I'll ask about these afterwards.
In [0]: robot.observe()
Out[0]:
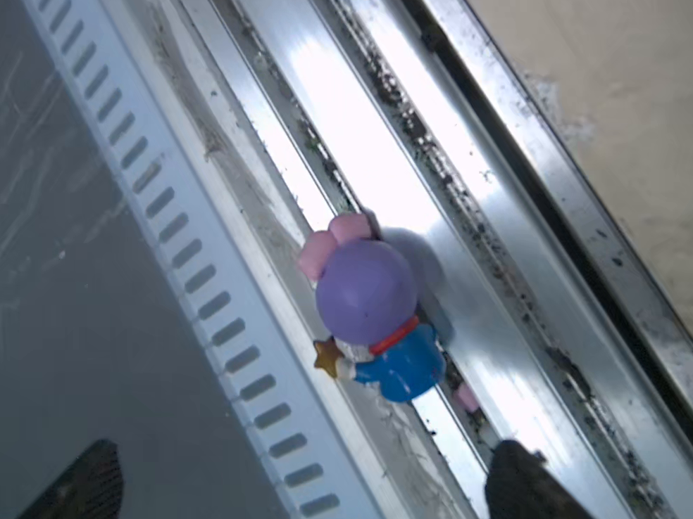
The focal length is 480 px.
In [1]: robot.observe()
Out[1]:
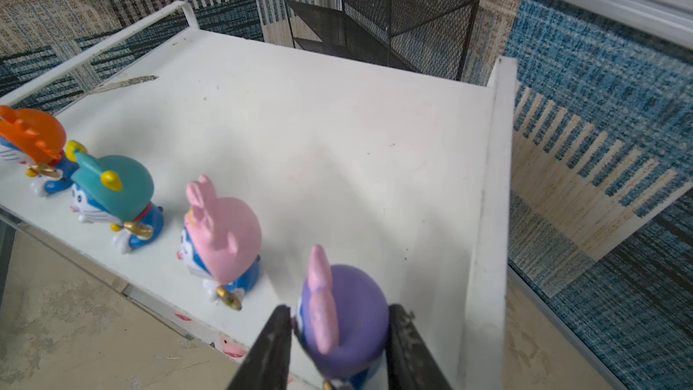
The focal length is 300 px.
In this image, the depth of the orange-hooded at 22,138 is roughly 14 centimetres.
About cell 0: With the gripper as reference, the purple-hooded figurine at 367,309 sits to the right.
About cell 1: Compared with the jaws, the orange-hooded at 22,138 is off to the left.
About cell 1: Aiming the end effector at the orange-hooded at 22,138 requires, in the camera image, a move up.
